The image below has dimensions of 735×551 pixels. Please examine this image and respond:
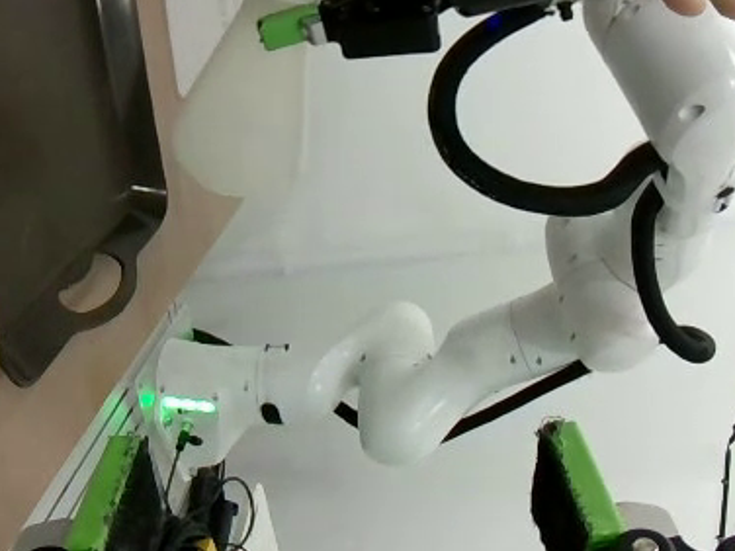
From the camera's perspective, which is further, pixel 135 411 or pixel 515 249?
pixel 515 249

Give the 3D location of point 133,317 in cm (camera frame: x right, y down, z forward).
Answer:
(-19.7, 3.7, 57.8)

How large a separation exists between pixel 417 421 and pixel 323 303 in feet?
3.351

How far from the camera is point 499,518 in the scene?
2.041 m

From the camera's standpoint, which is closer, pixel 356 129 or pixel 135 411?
pixel 135 411

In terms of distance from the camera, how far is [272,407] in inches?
39.25

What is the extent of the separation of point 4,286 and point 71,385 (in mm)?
106

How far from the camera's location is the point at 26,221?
16.07 inches

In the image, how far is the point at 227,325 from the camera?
1939 mm

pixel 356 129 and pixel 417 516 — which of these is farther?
pixel 417 516

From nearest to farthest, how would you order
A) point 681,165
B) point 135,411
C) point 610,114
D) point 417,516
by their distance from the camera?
1. point 681,165
2. point 135,411
3. point 610,114
4. point 417,516

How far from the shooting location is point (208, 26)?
67.6 cm

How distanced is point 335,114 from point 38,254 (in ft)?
4.388

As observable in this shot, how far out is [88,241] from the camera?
0.496 m

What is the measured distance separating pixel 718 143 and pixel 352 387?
0.678m

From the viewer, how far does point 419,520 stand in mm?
2066

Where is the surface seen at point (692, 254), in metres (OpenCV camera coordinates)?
(0.263, -0.013, 0.531)

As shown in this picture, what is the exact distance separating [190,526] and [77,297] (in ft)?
2.219

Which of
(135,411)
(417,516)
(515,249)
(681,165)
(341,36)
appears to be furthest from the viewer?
(417,516)

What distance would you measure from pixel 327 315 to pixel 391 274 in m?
0.214

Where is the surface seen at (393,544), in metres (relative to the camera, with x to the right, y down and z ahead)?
(0.090, 0.843, 2.119)

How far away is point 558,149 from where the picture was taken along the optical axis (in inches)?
65.45

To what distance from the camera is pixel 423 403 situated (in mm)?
911
